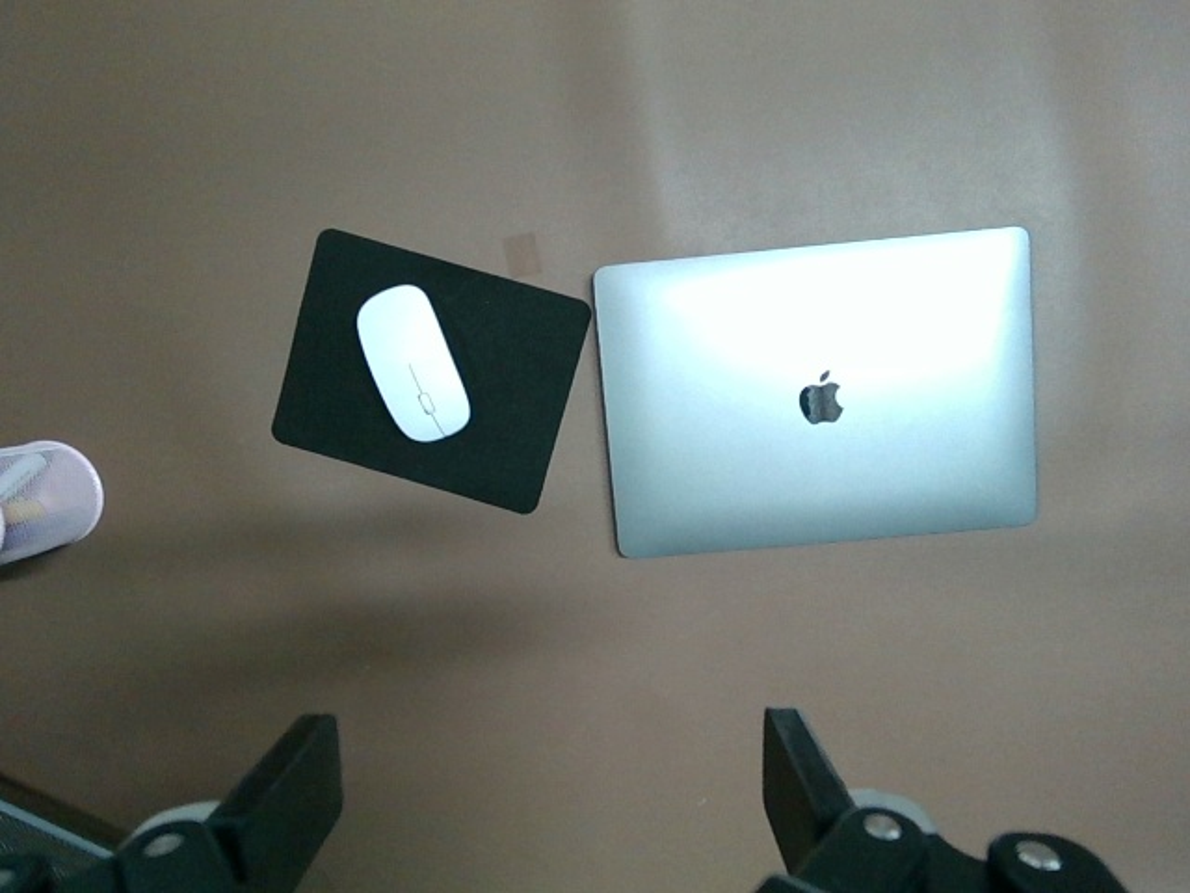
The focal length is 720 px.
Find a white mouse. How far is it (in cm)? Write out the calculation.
Pixel: (402, 343)
Endpoints: (382, 290), (440, 438)
Span in pixels = √((440 − 382)² + (438 − 290)²) = 159 px
Actual span ≈ 11.1 cm
Depth = focal length × actual span ÷ span in pixels = 720 × 11.1 ÷ 159 = 50.3 cm
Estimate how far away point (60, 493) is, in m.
0.537
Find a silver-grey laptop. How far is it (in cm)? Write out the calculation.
Pixel: (828, 391)
Endpoints: (606, 414), (1032, 374)
Span in pixels = √((1032 − 606)² + (414 − 374)²) = 428 px
Actual span ≈ 30.2 cm
Depth = focal length × actual span ÷ span in pixels = 720 × 30.2 ÷ 428 = 50.8 cm
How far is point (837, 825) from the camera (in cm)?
10.8
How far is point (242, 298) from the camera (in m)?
0.528
